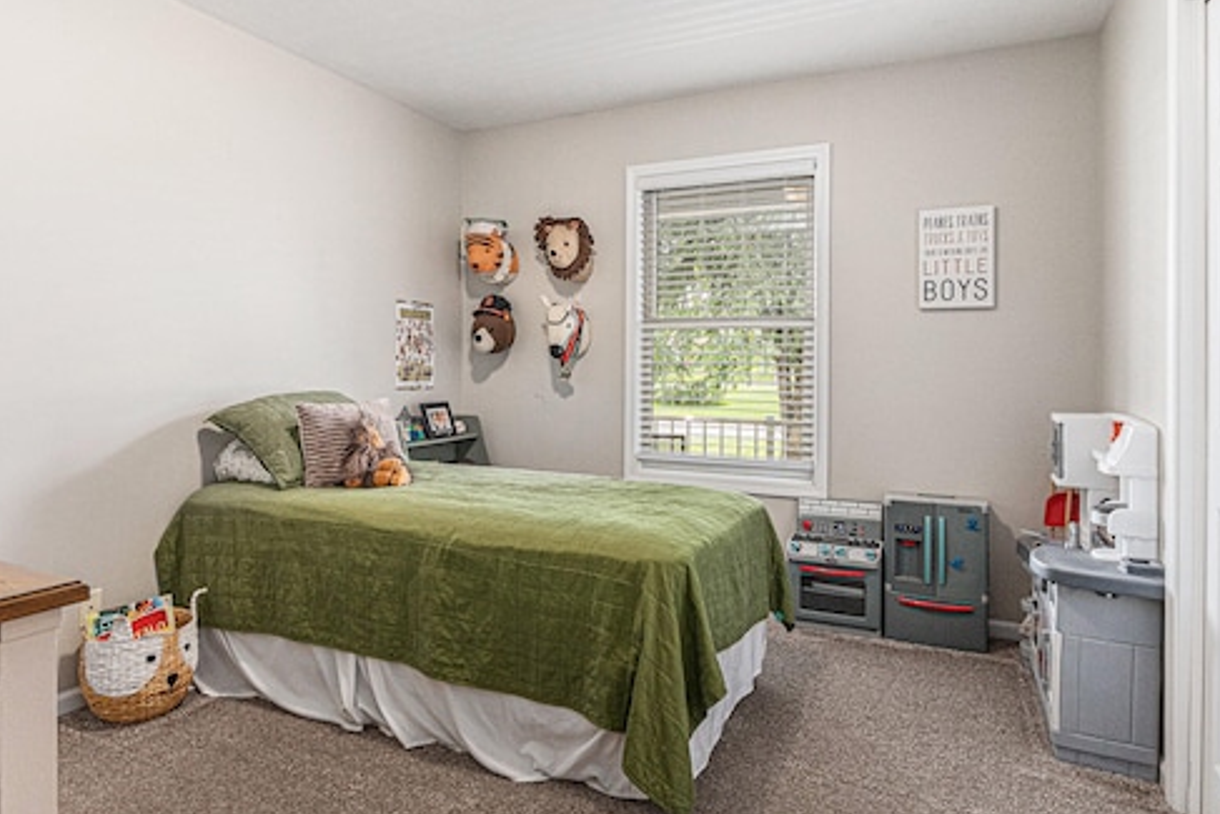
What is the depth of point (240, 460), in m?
3.121
